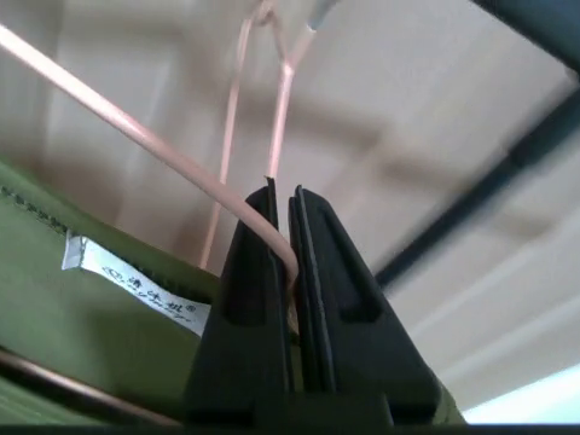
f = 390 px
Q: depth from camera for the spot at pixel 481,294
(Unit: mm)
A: 715
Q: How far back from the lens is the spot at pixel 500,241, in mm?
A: 615
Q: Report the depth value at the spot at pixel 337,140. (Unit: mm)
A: 438
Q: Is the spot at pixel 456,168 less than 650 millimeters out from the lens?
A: yes
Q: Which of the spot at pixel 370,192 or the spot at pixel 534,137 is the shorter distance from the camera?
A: spot at pixel 534,137
